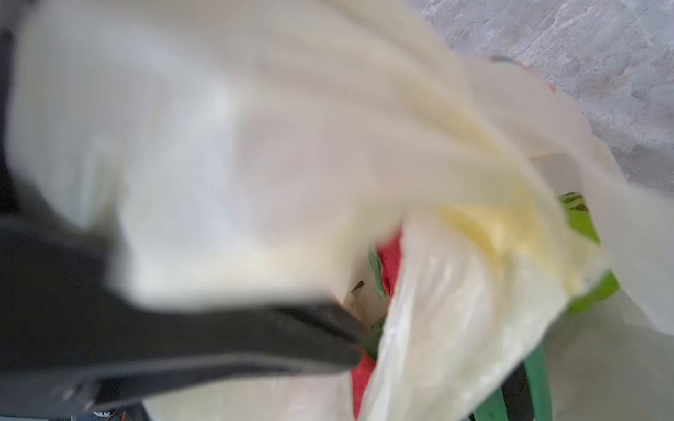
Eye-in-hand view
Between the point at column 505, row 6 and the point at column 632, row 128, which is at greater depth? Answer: point at column 505, row 6
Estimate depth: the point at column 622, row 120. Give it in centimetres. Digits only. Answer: 30.3
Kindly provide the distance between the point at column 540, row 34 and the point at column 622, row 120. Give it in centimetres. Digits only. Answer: 14.5
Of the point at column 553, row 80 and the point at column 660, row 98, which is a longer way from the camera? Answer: point at column 553, row 80
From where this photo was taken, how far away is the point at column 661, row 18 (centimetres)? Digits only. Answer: 33.9
